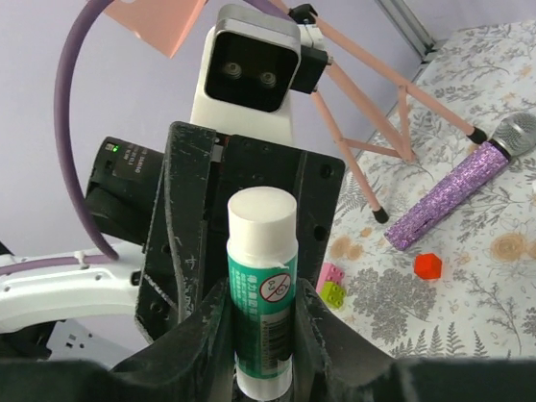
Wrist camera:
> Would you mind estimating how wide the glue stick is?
1.8 cm
